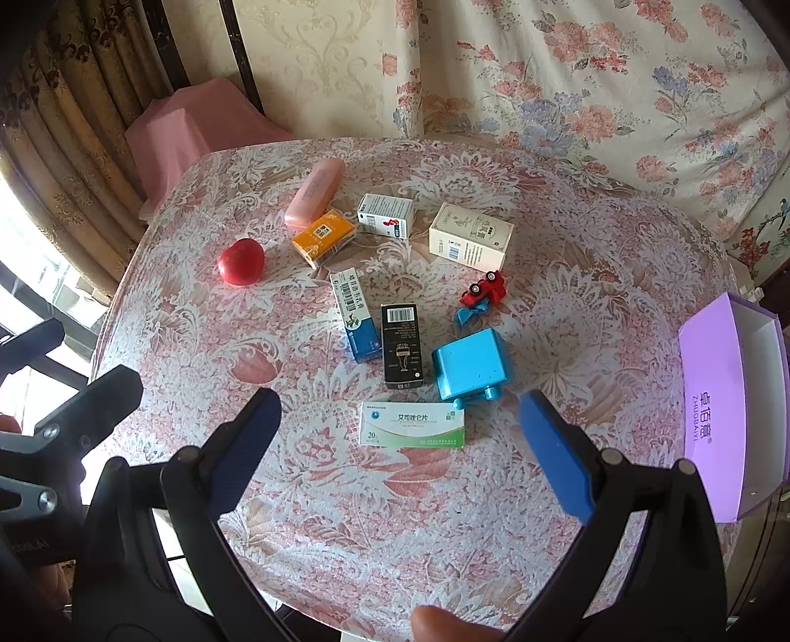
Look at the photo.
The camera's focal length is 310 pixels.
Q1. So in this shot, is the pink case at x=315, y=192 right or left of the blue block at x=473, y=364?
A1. Left.

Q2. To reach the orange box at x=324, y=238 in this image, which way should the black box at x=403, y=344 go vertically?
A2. Up.

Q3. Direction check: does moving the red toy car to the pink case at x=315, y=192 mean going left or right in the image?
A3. Left.

